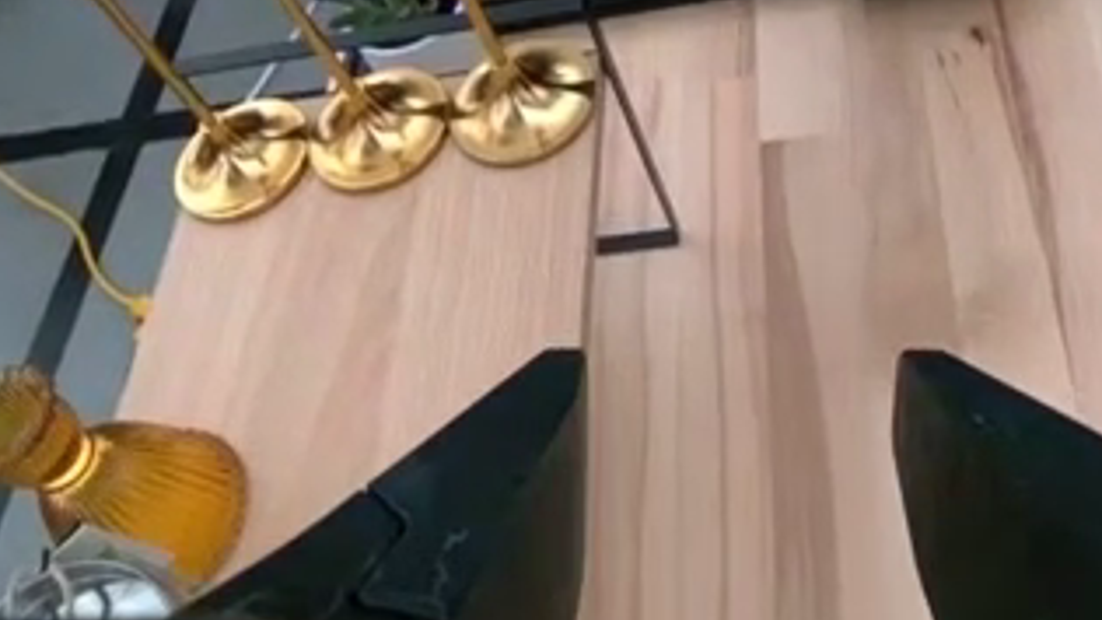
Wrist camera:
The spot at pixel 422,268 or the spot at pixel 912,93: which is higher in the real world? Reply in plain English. The spot at pixel 422,268 is higher.
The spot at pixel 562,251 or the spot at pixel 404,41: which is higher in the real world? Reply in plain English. The spot at pixel 562,251 is higher.
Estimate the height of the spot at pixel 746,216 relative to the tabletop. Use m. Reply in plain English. Its height is 0.000 m.
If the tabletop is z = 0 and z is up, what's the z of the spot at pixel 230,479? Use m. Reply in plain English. Its height is 0.150 m.
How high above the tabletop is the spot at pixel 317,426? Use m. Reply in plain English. It's 0.146 m up.
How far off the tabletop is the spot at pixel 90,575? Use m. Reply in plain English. Its height is 0.230 m.
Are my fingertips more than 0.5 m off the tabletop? No.
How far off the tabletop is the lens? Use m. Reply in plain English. It's 0.500 m up.
